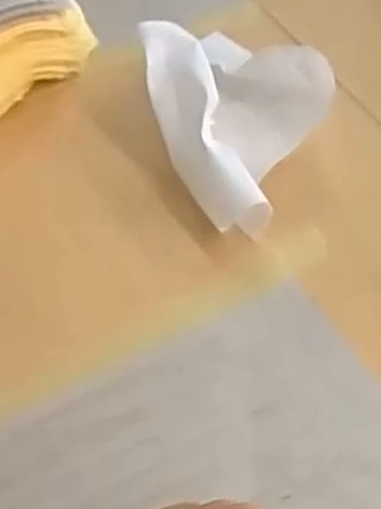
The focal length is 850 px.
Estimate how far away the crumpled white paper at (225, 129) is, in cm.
41.8
